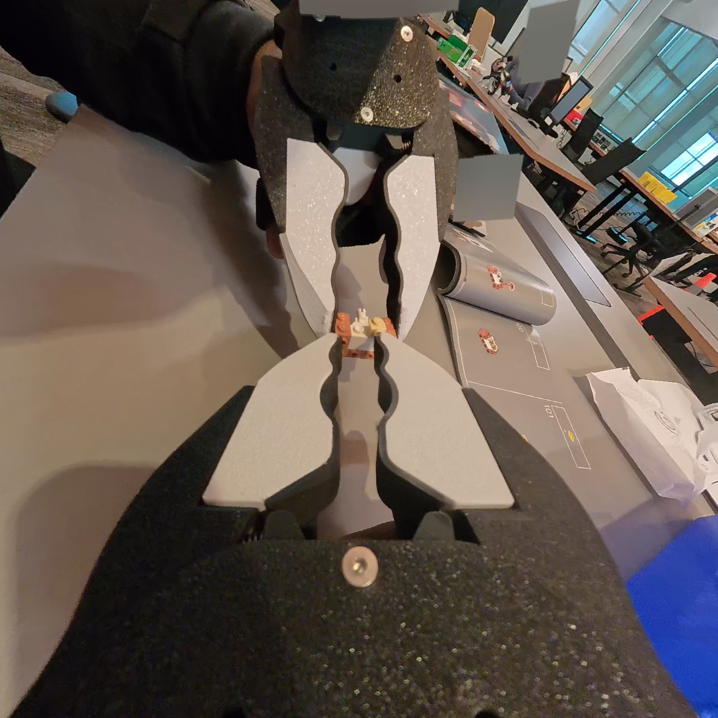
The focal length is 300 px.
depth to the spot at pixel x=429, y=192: 0.150 meters
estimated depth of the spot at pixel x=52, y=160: 0.189 meters
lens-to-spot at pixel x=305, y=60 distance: 0.127 meters
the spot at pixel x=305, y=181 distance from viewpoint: 0.135 meters
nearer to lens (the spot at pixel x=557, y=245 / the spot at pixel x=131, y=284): the spot at pixel x=131, y=284
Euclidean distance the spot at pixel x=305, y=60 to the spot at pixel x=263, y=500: 0.168 meters
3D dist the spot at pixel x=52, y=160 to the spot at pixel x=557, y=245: 0.668 meters
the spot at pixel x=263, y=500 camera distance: 0.063 meters
